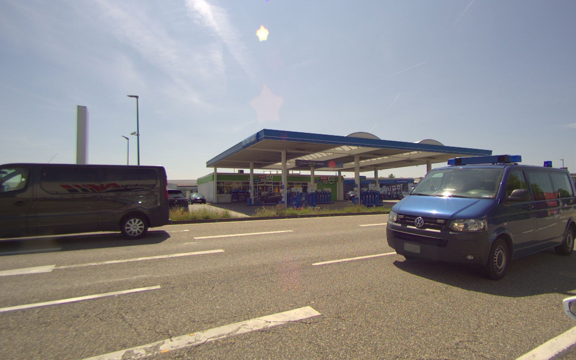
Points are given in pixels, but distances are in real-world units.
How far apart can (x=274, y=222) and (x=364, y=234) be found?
3.26 metres

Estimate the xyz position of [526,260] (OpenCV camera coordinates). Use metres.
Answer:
(4.70, 1.52, 5.81)

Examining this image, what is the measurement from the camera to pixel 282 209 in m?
13.6

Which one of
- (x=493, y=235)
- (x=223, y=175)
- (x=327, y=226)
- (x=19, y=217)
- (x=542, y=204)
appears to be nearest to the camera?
(x=493, y=235)

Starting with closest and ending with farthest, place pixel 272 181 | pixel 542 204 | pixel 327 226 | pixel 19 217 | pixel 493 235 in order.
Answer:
pixel 493 235
pixel 542 204
pixel 19 217
pixel 327 226
pixel 272 181

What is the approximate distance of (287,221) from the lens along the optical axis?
34.4 feet

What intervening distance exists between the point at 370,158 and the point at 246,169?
1659 centimetres

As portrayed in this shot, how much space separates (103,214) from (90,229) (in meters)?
0.97

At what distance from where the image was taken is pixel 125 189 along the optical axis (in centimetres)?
782

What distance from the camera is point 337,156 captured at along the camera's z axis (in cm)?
2940

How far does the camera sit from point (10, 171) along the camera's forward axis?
670cm

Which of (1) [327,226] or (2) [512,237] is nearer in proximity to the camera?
(2) [512,237]

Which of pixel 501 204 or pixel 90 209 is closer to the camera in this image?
pixel 501 204

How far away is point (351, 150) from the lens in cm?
2940

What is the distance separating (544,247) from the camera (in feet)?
23.3

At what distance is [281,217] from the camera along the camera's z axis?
11707 millimetres

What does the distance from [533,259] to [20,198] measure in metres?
11.0

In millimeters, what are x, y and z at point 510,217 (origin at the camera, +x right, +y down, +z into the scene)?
(3927, 639, 5210)

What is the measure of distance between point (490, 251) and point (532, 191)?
54.4 inches

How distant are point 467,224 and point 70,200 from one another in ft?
28.6

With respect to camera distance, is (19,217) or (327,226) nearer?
(19,217)

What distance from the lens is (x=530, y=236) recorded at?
218 inches

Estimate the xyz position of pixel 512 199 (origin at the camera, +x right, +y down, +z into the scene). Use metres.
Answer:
(3.97, 0.33, 5.23)
